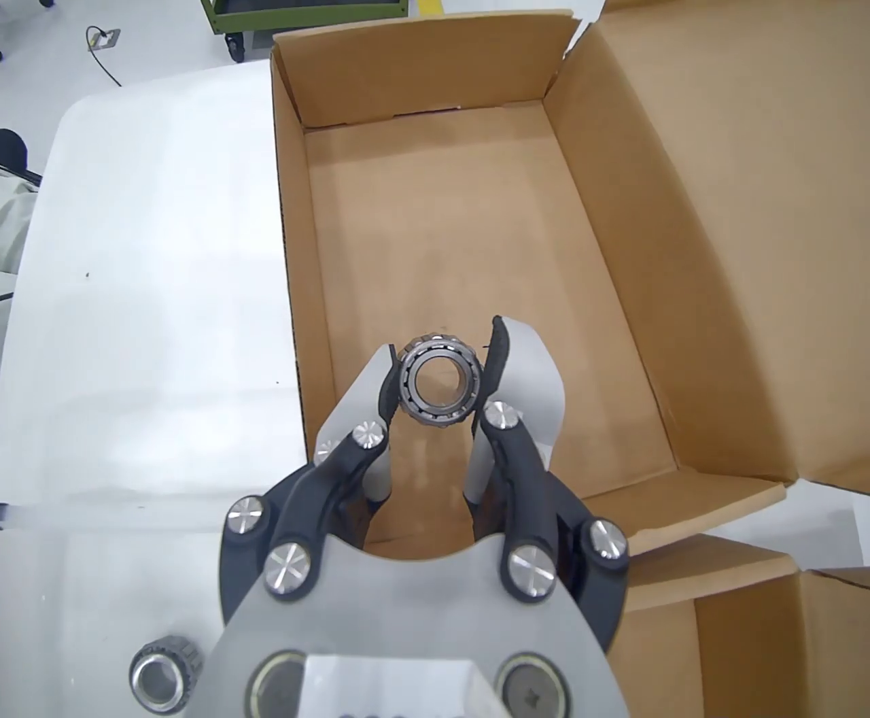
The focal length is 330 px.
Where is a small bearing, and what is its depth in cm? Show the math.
Pixel: (427, 347)
Edges: (440, 334), (440, 425)
Span in pixels = 425 - 334 = 91 px
Actual span ~ 3.4 cm
Depth = focal length * actual span / span in pixels = 330 * 3.4 / 91 = 12.3 cm
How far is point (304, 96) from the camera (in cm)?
22.2
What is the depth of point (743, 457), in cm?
14.9
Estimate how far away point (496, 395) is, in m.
0.095
